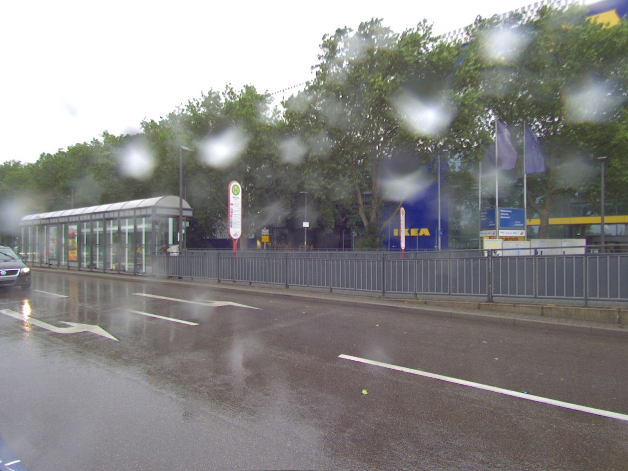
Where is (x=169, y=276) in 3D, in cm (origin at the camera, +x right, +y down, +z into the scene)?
(-515, 144, 1370)

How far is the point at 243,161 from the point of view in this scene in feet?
125

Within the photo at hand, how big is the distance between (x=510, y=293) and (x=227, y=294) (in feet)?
22.4

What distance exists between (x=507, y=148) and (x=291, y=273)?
2559cm

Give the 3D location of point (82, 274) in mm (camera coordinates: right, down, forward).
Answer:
(-10369, 1716, 16954)

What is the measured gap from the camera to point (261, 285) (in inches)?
443

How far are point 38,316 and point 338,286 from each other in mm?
6440

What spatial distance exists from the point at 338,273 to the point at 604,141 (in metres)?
29.8

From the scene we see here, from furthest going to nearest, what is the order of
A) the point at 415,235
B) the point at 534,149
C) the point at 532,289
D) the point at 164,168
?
1. the point at 415,235
2. the point at 164,168
3. the point at 534,149
4. the point at 532,289

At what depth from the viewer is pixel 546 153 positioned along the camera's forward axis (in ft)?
123

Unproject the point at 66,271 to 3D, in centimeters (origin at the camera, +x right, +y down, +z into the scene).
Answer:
(-1283, 182, 1959)

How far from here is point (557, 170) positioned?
3647cm

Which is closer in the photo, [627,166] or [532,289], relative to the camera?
[532,289]

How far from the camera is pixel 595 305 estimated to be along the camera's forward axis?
21.3 feet

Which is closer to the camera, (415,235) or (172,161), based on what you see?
(172,161)

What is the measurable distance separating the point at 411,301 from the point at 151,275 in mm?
12143

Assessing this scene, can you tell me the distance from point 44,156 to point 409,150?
58.2 meters

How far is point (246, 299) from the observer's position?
383 inches

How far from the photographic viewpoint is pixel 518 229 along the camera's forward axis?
30.9m

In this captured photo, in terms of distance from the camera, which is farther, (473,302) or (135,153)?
(135,153)

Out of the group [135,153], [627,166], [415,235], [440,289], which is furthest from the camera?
[415,235]

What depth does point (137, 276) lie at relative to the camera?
15.1m

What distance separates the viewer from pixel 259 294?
33.1 ft
